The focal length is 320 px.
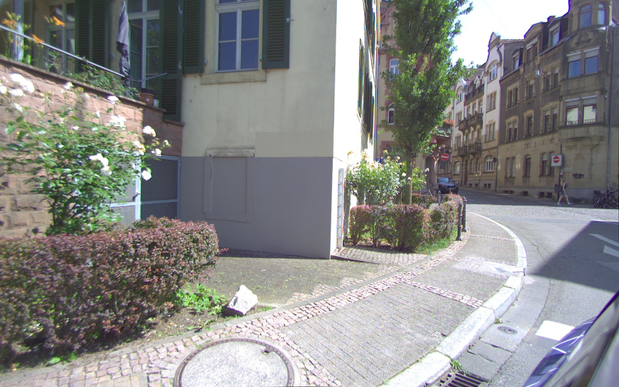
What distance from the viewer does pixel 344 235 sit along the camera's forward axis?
697cm

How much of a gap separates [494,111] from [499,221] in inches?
1138

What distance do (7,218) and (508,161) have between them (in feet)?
126

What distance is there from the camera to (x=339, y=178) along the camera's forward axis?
633 cm

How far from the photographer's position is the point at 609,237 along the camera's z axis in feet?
30.2

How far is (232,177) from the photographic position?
5.99 metres

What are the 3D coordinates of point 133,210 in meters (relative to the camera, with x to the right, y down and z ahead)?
(-2.74, 0.31, 5.11)

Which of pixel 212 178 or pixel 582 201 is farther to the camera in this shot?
pixel 582 201

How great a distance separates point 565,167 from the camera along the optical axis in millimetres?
24496

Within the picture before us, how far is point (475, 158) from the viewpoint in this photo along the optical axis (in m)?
41.2

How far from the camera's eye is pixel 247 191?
593 cm

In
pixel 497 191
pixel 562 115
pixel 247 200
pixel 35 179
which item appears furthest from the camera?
pixel 497 191

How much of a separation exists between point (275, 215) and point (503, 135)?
118 ft

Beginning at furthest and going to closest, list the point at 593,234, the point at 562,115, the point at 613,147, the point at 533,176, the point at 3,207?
1. the point at 533,176
2. the point at 562,115
3. the point at 613,147
4. the point at 593,234
5. the point at 3,207

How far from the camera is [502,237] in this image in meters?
8.19

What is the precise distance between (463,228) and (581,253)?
8.76ft

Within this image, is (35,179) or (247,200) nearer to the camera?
(35,179)

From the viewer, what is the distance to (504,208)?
18.0 metres

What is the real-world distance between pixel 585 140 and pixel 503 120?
38.9 ft

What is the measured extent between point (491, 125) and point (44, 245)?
4190cm

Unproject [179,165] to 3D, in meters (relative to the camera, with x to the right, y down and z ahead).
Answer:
(-2.43, -0.45, 6.19)

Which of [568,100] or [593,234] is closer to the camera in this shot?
[593,234]

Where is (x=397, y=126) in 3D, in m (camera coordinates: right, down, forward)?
(3.25, -2.13, 11.24)
